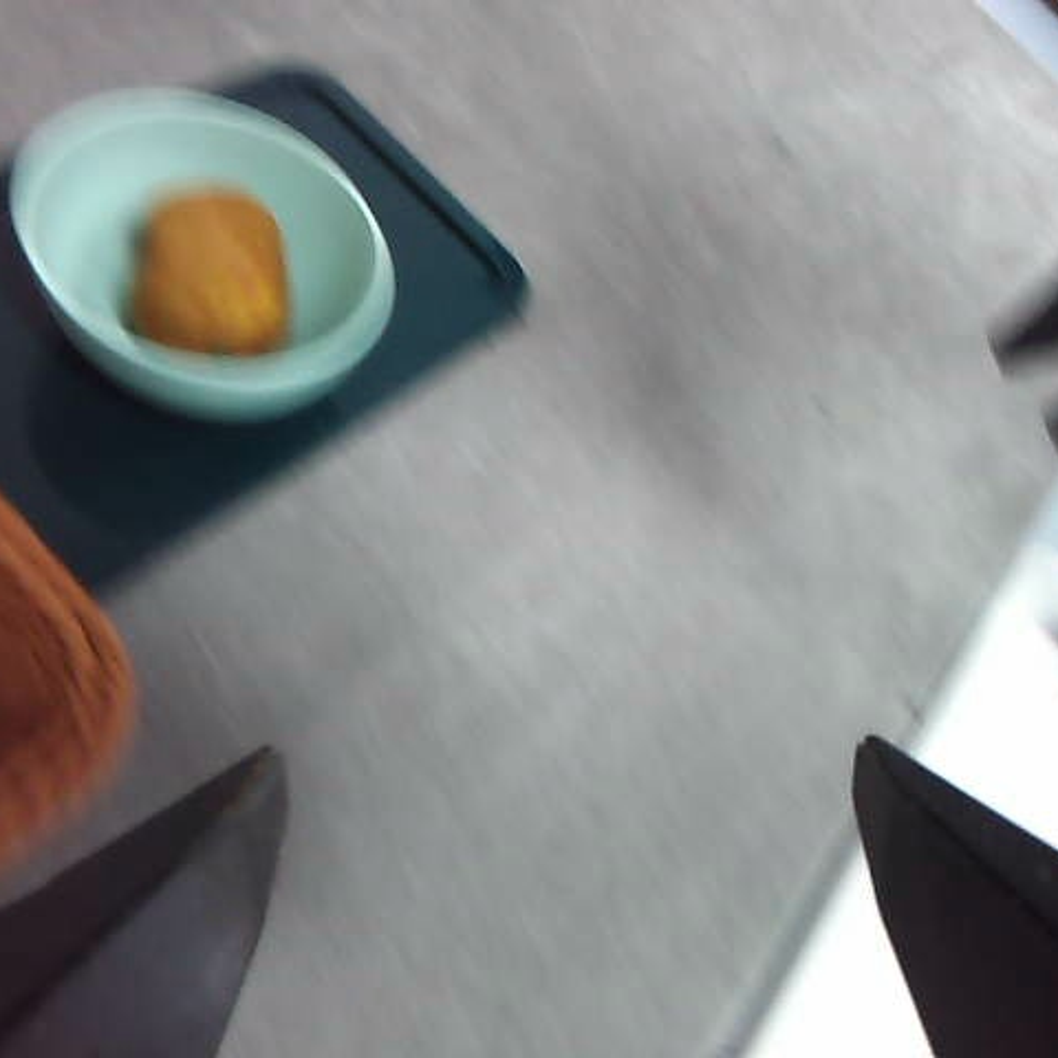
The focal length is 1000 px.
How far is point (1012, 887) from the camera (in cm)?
8.6
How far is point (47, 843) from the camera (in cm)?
29.4
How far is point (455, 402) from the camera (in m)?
0.430
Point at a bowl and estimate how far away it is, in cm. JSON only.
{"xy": [100, 164], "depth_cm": 37.0}
